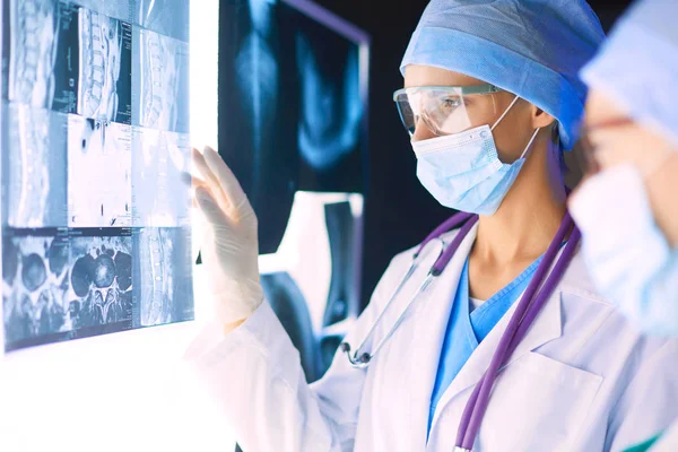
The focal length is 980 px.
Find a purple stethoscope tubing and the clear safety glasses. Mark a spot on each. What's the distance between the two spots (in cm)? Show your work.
Purple stethoscope tubing: at (519, 328), depth ≈ 106.1 cm
Clear safety glasses: at (445, 107), depth ≈ 109.5 cm
Offset in the image plane ≈ 25.4 cm
Depth offset = 109.5 - 106.1 = 3.4 cm
Straight-line distance = sqrt(offset in the image plane^2 + depth offset^2) = sqrt(25.4^2 + 3.4^2) = 25.6 cm
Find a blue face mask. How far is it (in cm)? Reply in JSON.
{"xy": [467, 168], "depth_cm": 109.5}
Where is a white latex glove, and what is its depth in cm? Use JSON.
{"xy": [227, 240], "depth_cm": 109.9}
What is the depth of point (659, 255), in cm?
76.4
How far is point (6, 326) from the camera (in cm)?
91.3
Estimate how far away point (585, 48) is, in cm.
113.2
